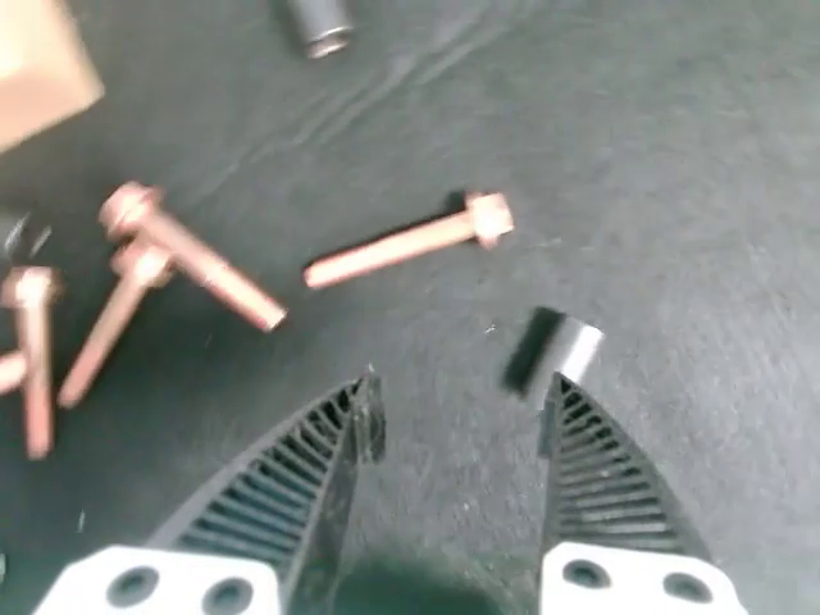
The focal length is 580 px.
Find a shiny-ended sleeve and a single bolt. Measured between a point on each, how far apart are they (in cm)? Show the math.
Shiny-ended sleeve: at (549, 349), depth ≈ 20.6 cm
Single bolt: at (410, 244), depth ≈ 20.9 cm
Offset across the image ≈ 6.2 cm
Depth offset = 20.9 - 20.6 = 0.3 cm
Distance = √(offset across the image² + depth offset²) = √(6.2² + 0.3²) = 6.2 cm
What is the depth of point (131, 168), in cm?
22.9
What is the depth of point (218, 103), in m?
0.222
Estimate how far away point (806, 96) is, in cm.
19.8
